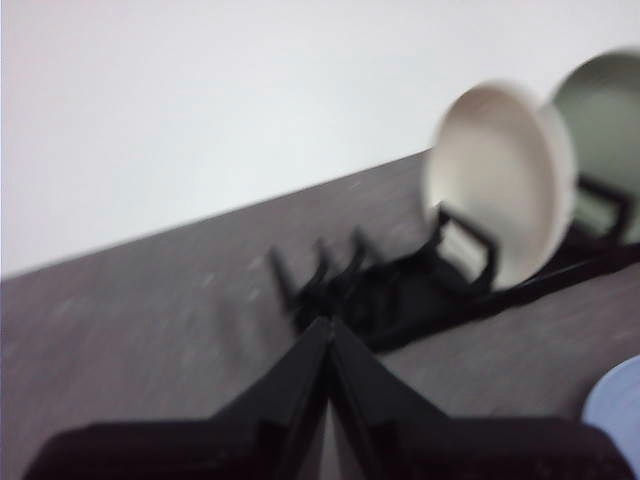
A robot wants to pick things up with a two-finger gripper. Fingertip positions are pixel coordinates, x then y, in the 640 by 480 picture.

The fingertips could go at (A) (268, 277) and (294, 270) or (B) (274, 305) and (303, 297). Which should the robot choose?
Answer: B

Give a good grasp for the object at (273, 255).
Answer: [[272, 310], [306, 298]]

